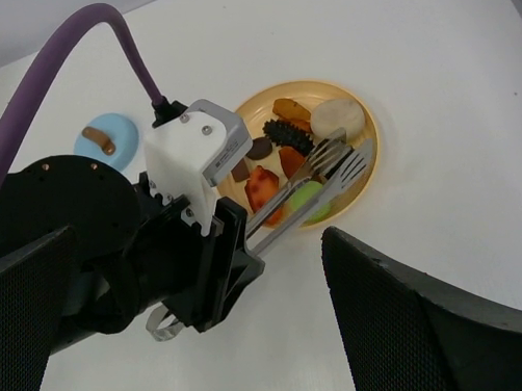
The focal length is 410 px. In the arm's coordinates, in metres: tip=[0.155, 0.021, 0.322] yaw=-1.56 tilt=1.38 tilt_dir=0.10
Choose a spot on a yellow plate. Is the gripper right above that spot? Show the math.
Yellow plate: at (308, 93)
Spot straight below the gripper: (327, 332)
Error right in the picture ≈ 0.017 m, ignoring height (the point only appears left of the landing spot because of the viewpoint)
Error up in the picture ≈ 0.284 m
Picture right, in the arm's axes = (cos(yaw), sin(yaw)) = (cos(-1.56), sin(-1.56)) = (0.011, -1.000)
Picture up, in the arm's axes = (-sin(yaw), cos(yaw)) = (1.000, 0.011)
Move = error right × picture right + error up × picture up = 0.017 × (0.011, -1.000) + 0.284 × (1.000, 0.011) = (0.284, -0.014) m
Goal = tip + move = (0.155, 0.021) + (0.284, -0.014) = (0.439, 0.007) m
Length of the move = √(0.284² + (-0.014)²) = 0.284 m
Lined up (within 0.02 m)? 0.284 ≥ 0.02, so no
